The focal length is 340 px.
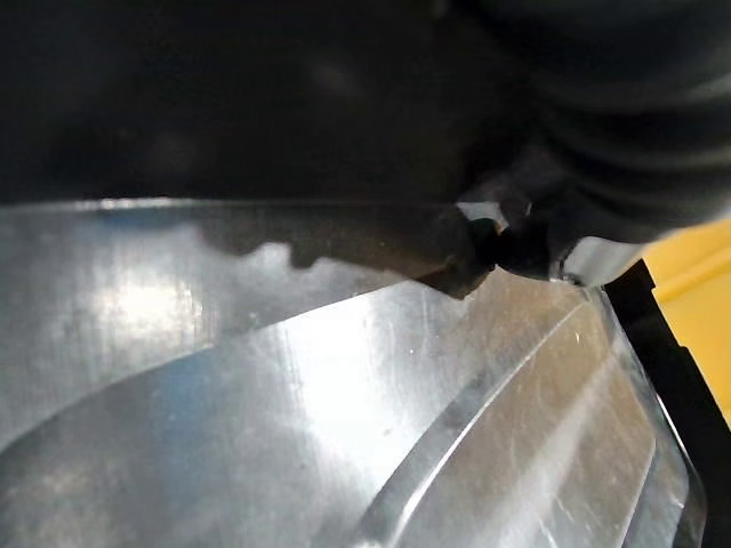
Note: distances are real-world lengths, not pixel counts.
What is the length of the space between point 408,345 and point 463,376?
1.9 centimetres

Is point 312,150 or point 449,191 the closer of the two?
point 312,150

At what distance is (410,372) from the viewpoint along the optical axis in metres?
0.071

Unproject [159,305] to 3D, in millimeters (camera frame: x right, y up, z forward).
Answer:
(-30, -3, 48)

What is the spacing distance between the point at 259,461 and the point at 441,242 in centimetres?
5.9

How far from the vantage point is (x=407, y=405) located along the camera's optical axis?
67 mm

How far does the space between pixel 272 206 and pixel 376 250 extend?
0.022 m

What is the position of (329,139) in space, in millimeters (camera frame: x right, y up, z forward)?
(-7, 22, 53)

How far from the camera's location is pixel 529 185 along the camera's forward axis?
0.072 m

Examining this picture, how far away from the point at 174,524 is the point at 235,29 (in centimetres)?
5.7

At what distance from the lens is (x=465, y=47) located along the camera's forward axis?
0.044 m

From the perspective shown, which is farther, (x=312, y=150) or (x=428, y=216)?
(x=428, y=216)

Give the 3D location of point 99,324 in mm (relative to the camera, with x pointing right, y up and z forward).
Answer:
(-35, -5, 44)

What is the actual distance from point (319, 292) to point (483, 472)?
0.052 meters

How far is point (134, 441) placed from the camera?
0.138 feet

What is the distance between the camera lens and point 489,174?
7.2 cm

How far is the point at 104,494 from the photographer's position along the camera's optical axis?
3.9 centimetres

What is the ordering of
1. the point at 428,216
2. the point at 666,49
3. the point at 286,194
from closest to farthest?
the point at 666,49, the point at 286,194, the point at 428,216

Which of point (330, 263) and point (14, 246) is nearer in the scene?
point (14, 246)

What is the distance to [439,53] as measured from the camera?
0.145 ft

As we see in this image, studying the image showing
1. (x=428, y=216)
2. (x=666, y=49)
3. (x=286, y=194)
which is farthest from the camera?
(x=428, y=216)

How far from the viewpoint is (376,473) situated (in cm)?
5.8

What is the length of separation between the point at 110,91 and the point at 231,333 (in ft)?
0.107
